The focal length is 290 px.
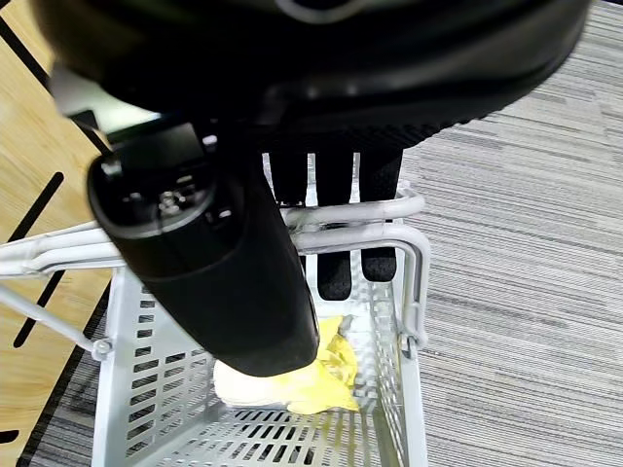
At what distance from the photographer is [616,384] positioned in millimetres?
562

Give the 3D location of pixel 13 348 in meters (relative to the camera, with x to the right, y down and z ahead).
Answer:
(-0.416, 0.147, 0.405)

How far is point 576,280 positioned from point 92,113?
2.901ft

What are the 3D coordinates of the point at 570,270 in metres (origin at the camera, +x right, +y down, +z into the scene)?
(0.591, 0.062, 0.668)

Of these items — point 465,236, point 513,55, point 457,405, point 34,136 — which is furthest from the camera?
point 465,236

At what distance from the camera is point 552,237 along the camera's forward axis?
2.320 feet

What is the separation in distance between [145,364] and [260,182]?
0.280m

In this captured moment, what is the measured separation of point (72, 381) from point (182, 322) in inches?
26.31

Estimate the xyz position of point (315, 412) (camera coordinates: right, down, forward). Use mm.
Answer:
(6, 208, 363)

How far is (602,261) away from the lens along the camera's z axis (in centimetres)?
68.1

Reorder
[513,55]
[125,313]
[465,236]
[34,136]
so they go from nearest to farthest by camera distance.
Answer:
[513,55], [125,313], [34,136], [465,236]

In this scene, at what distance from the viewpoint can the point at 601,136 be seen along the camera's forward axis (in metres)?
0.865

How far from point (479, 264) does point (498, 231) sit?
0.113 metres

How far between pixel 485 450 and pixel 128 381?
1.915ft

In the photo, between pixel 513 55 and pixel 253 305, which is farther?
pixel 253 305

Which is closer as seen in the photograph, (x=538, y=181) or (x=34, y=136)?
(x=34, y=136)

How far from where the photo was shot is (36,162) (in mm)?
397

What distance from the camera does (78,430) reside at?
0.516 meters

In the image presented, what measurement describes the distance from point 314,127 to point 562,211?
3.058 ft

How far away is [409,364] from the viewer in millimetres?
237

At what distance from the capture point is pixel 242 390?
37.3 centimetres

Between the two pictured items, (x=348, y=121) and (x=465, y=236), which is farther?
(x=465, y=236)

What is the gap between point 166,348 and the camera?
0.297 m
